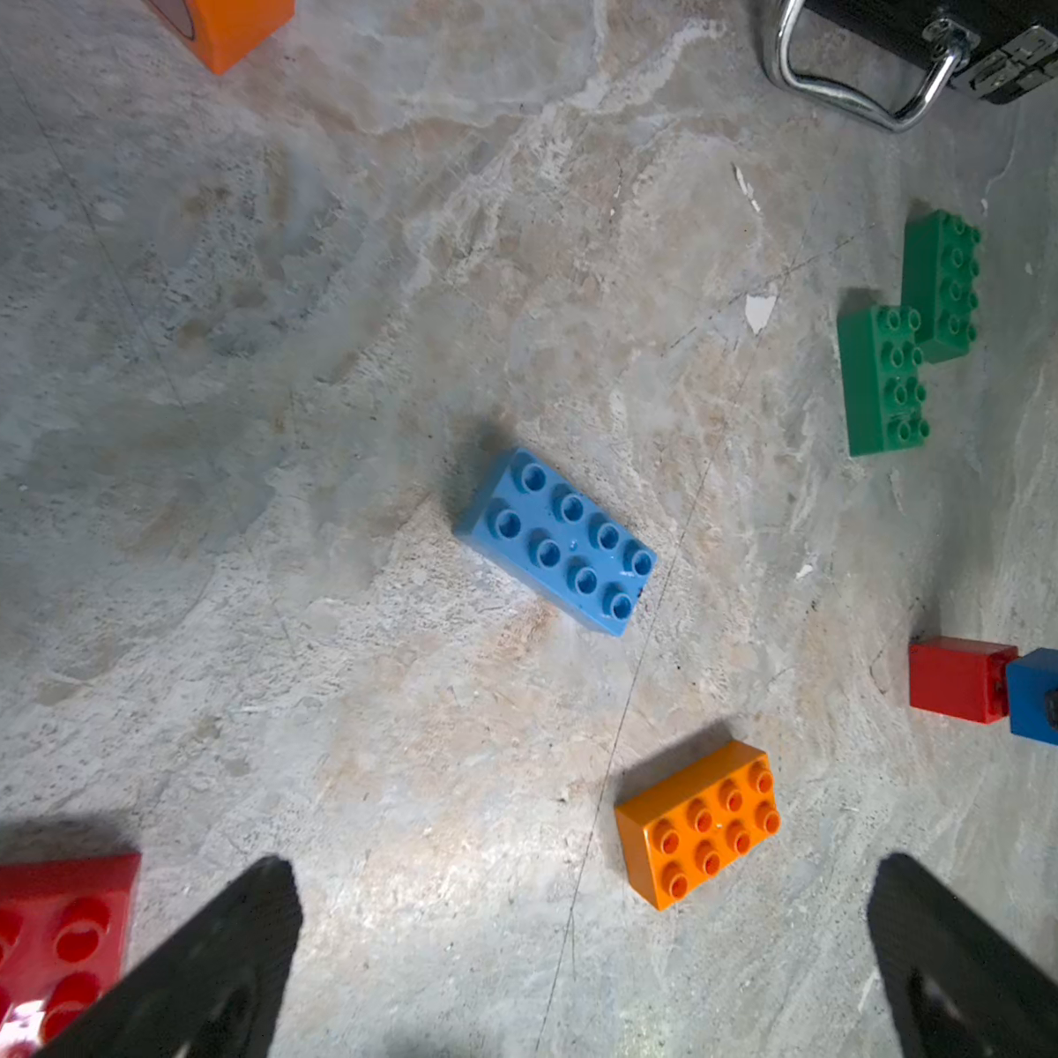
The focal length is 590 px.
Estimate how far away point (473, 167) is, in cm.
19.9
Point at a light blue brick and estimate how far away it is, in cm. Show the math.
Position in the image: (532, 523)
Endpoints: (482, 486), (639, 596)
Apparent size = sqrt((639 - 482)^2 + (596 - 486)^2) = 192 px
Real size: about 6.6 cm
Depth = focal length * real size / apparent size = 590 * 6.6 / 192 = 20.3 cm
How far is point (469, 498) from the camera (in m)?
0.199
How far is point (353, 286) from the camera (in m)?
0.181
